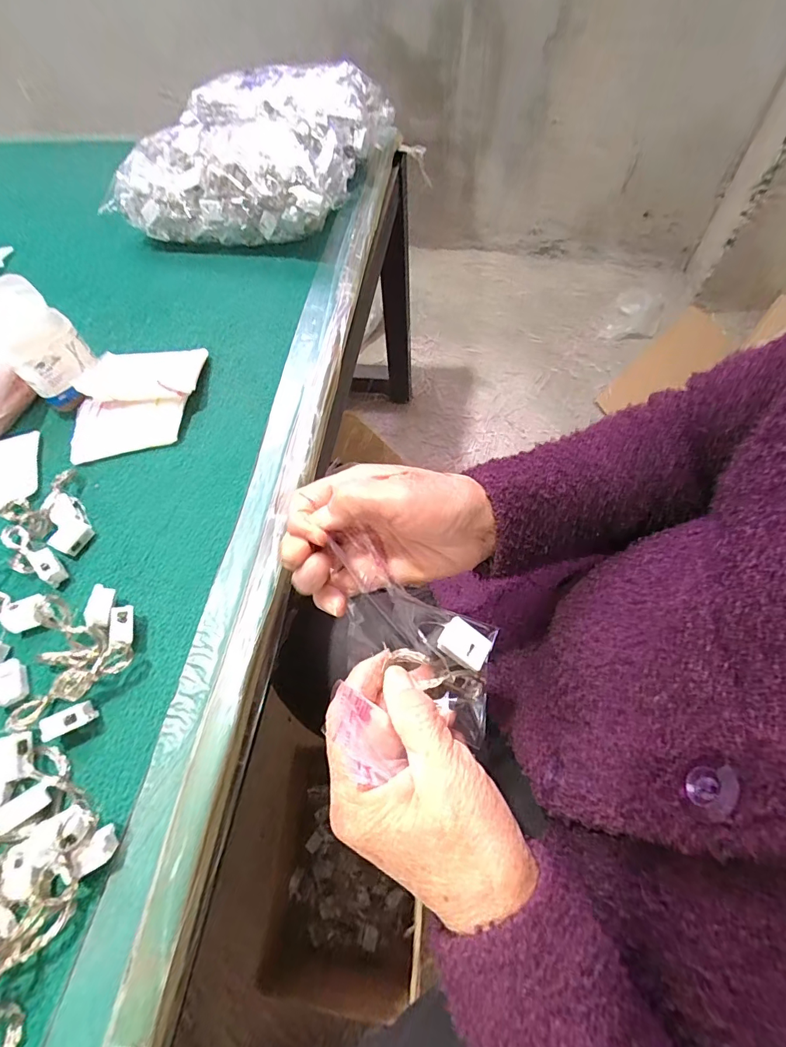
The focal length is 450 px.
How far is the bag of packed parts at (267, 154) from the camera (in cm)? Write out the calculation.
Edges: (120, 163), (396, 148)
Physical size ≈ 36.1 cm
Size in pixels = √((396 − 120)² + (163 − 148)²) = 276 px
Distance from the camera = focal length × physical size ÷ size in pixels = 450 × 36.1 ÷ 276 = 58.9 cm
